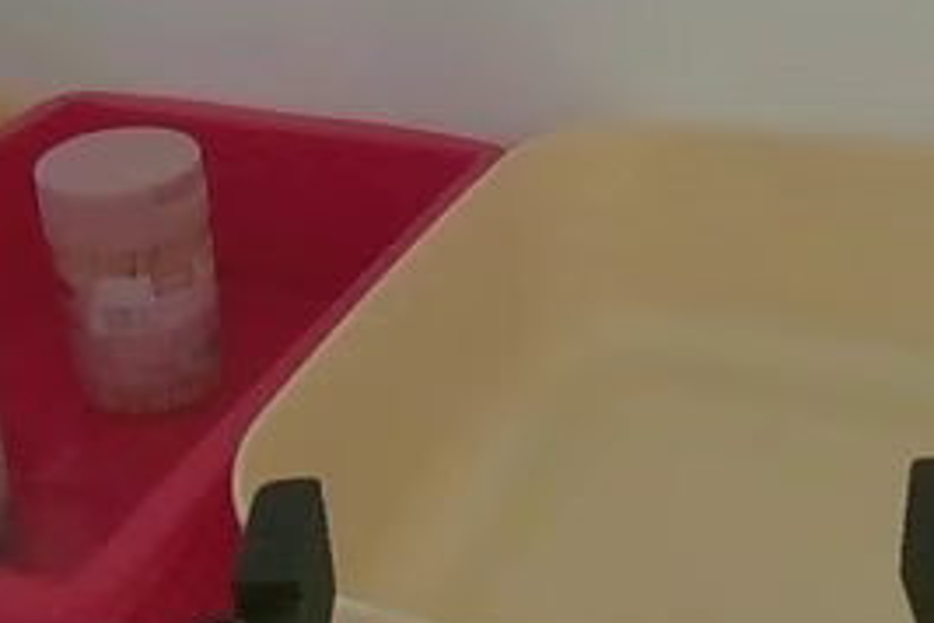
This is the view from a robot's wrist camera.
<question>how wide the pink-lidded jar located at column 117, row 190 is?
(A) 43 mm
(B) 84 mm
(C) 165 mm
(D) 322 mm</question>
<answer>(A) 43 mm</answer>
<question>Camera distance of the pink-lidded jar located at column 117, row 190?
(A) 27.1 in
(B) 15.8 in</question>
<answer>(B) 15.8 in</answer>
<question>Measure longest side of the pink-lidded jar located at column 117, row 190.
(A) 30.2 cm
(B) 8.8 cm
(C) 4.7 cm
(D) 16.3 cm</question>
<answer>(B) 8.8 cm</answer>
